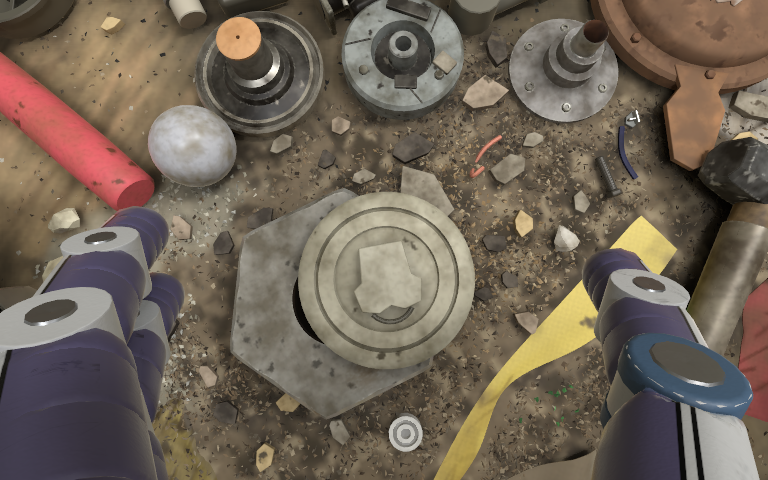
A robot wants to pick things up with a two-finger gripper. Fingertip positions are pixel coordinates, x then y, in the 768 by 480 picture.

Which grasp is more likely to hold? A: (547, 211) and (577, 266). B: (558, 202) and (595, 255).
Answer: A

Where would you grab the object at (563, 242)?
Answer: [[554, 214], [568, 264]]

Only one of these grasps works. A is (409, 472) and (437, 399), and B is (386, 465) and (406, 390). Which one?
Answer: B

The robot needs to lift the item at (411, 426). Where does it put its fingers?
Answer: [[374, 433], [434, 426]]

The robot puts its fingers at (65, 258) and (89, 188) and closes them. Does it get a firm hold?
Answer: No

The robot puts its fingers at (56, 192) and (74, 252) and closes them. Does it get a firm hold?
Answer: Yes

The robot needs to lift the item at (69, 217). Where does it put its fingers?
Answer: [[56, 203], [78, 241]]

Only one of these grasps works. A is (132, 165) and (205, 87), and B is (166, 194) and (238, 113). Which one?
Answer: B

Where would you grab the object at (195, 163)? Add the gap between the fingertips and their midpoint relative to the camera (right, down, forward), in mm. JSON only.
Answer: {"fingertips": [[166, 193], [231, 108]], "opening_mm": 82, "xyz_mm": [-144, -70, 305]}

